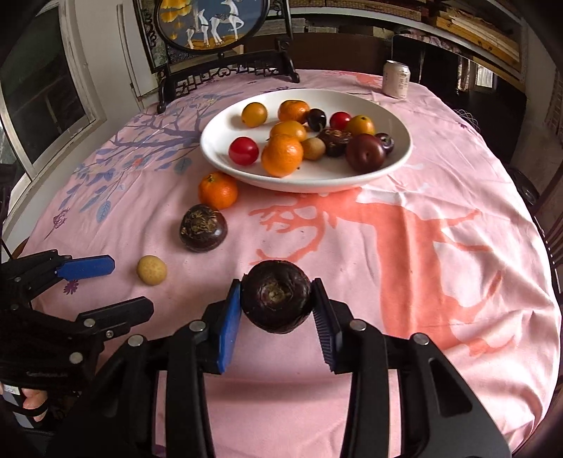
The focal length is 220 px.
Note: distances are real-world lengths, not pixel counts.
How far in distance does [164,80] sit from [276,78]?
1.054 ft

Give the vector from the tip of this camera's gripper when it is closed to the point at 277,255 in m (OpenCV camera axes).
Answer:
(-0.002, -0.017, 0.035)

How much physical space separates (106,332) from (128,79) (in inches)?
63.88

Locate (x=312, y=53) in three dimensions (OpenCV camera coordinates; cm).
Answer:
(18.7, -96.1, 88.1)

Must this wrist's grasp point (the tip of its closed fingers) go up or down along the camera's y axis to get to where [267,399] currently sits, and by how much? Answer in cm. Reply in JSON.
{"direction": "down", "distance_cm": 6.2}

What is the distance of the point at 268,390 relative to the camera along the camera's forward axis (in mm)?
102

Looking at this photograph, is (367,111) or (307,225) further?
(367,111)

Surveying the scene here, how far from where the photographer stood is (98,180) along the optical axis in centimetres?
28.3

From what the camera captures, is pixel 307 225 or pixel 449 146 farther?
pixel 449 146

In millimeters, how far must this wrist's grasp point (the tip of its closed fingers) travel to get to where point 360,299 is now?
56

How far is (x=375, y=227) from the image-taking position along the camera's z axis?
0.555ft

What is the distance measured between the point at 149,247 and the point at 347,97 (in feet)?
1.127

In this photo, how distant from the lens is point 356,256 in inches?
6.14

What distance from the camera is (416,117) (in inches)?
11.63

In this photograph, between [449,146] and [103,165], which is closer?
[449,146]

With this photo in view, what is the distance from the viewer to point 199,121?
347 millimetres

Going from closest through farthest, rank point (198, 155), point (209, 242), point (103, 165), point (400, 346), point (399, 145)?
point (400, 346), point (209, 242), point (399, 145), point (198, 155), point (103, 165)

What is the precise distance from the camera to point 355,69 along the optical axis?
2.854 feet

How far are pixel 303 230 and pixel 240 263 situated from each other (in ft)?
0.188

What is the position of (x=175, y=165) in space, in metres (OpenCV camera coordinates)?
(-0.138, -0.087, 0.258)

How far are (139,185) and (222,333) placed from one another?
10.04 inches

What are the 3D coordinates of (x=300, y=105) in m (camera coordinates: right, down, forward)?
(0.029, -0.165, 0.252)

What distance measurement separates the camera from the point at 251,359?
116 mm

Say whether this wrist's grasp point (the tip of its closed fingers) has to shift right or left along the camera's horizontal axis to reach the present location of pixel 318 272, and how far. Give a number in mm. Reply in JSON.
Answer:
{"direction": "right", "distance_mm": 28}

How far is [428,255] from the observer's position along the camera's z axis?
14.5cm

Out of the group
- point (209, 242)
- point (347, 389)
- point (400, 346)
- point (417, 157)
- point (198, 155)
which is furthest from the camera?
point (198, 155)

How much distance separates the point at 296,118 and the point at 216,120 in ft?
0.355
